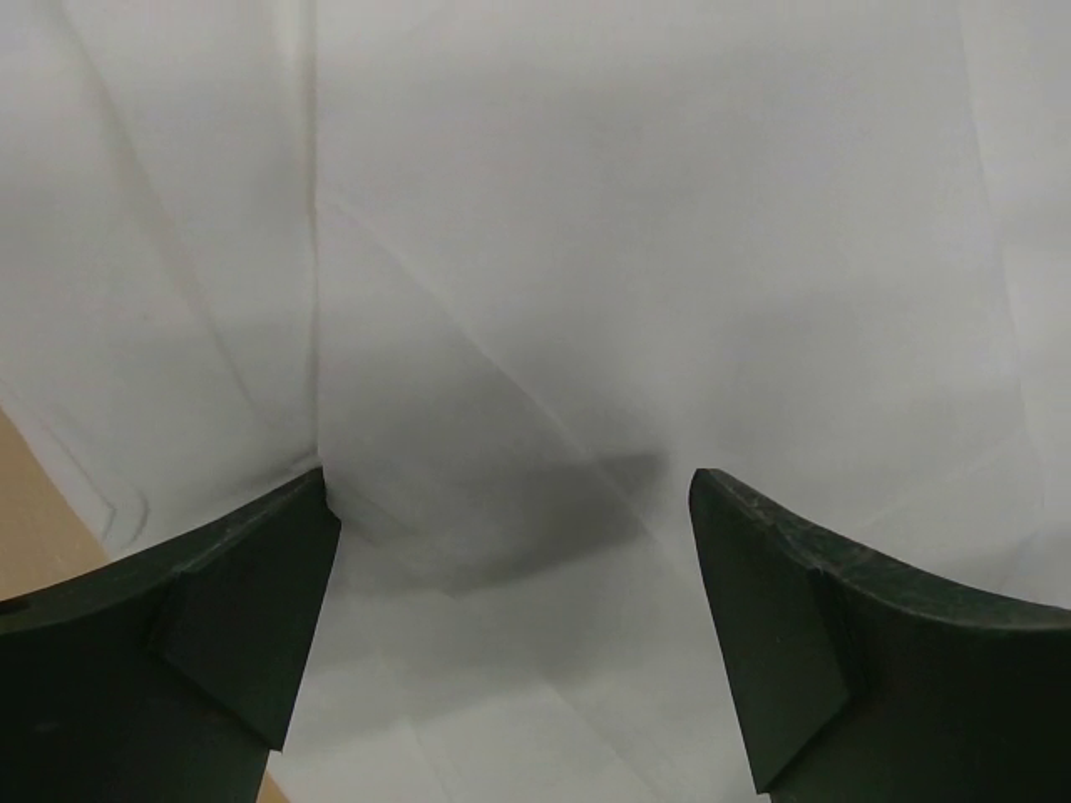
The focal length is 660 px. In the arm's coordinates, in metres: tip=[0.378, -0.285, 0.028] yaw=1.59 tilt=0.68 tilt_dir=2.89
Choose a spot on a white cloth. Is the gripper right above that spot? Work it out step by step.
White cloth: pixel (526, 260)
Where the gripper would land: (513, 480)
Offset right in the picture ≈ 0.004 m
Offset up in the picture ≈ 0.050 m
Picture right, in the arm's axes = (cos(yaw), sin(yaw)) = (cos(1.59), sin(1.59)) = (-0.019, 1.000)
Picture up, in the arm's axes = (-sin(yaw), cos(yaw)) = (-1.000, -0.019)
Move = offset right · picture right + offset up · picture up = 0.004 · (-0.019, 1.000) + 0.050 · (-1.000, -0.019) = (-0.050, 0.003) m
Goal = tip + move = (0.378, -0.285) + (-0.050, 0.003) = (0.328, -0.282) m
Distance to move = √((-0.050)² + 0.003²) = 0.050 m
Lined up (within 0.02 m)? 0.050 ≥ 0.02, so no
